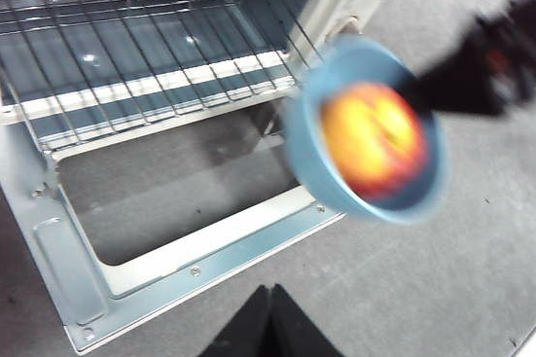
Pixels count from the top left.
Q: My fingers vs the blue bowl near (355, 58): how far apart, left to right? [centimeters] Leave out the unit. Positive means left.
A: -5.6
Q: The apple: how do the jaws need to move on all three axes to get there? [centimeters] Leave out the unit. Positive means left and up and forward.
A: (-6.2, +0.9, +16.6)
Q: I need the approach-axis distance from the fingertips to the oven. [centimeters] Leave out the unit.
A: 26.0
Q: Looking at the image, how far left or right of the fingertips is the oven? [centimeters] Leave out the unit. Positive means left.
A: +9.7
Q: In the wrist camera's image, what's the vertical gap between the blue bowl and the gripper's pointing direction? [centimeters] Leave out the unit. Positive means up.
A: +4.9
Q: In the direction the gripper is pointing, how far off is the blue bowl? [centimeters] Leave out the unit.
A: 20.9
